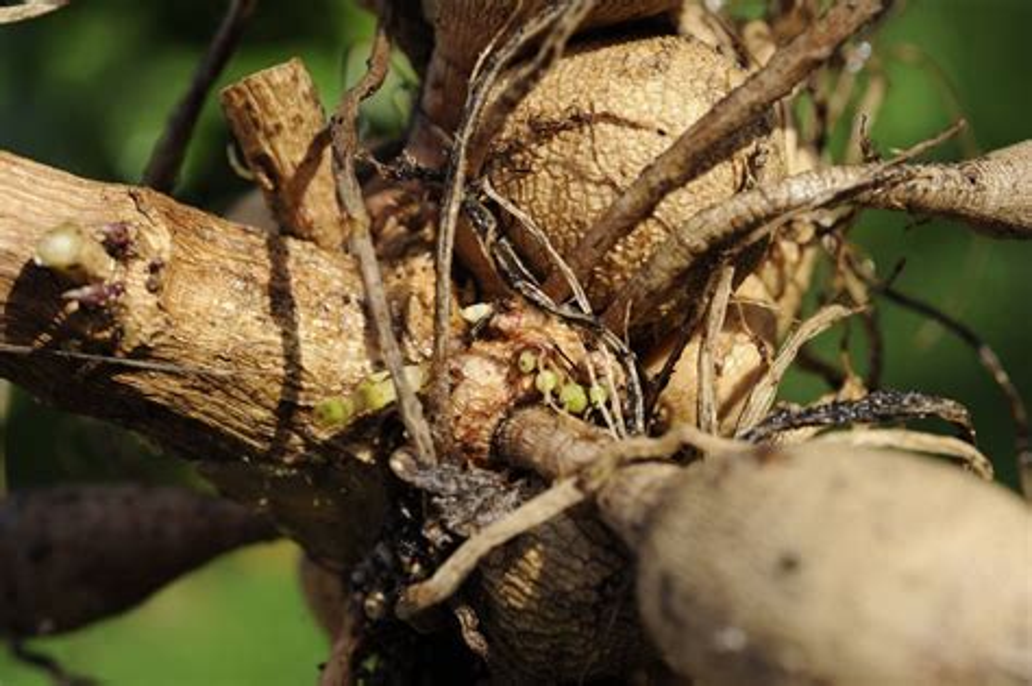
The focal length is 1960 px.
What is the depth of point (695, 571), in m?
0.24
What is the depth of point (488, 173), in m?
0.30
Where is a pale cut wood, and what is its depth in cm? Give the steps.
Pixel: (288, 149)
Edge pixels: (262, 70), (321, 247)
Apparent span = sqrt((321 - 262)^2 + (247 - 70)^2) = 187 px
Real span: about 3.0 cm
Depth = focal length * real span / apparent span = 1960 * 3.0 / 187 = 31.4 cm
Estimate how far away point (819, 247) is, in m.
0.34
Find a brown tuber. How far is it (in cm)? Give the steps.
Pixel: (615, 147)
Edge pixels: (512, 231), (726, 57)
Apparent span = sqrt((726 - 512)^2 + (231 - 57)^2) = 276 px
Real span: about 4.1 cm
Depth = focal length * real span / apparent span = 1960 * 4.1 / 276 = 29.1 cm
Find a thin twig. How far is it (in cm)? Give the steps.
Pixel: (366, 245)
Edge pixels: (379, 27), (423, 462)
Apparent span = sqrt((423 - 379)^2 + (462 - 27)^2) = 437 px
Real span: about 6.2 cm
Depth = focal length * real span / apparent span = 1960 * 6.2 / 437 = 27.8 cm
